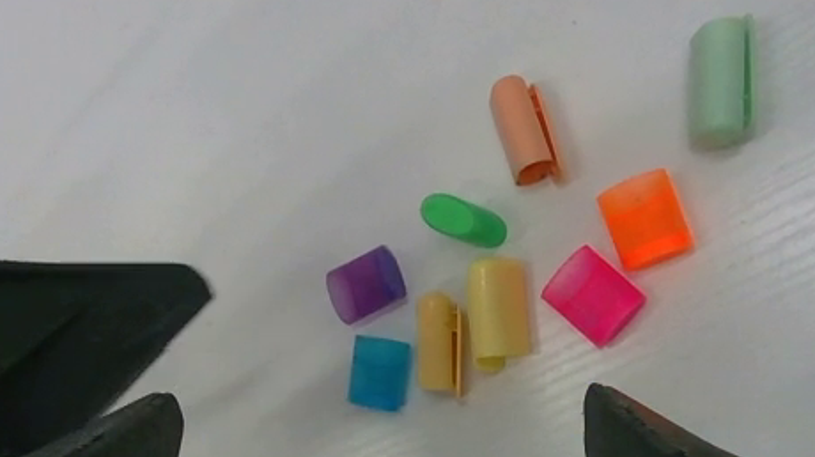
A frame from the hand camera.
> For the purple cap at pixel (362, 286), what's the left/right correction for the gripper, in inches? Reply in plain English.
Roughly 0.5 in left for the purple cap at pixel (362, 286).
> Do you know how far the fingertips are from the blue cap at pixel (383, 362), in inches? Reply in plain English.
The fingertips are 6.1 in from the blue cap at pixel (383, 362).
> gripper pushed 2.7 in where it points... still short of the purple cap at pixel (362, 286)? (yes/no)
yes
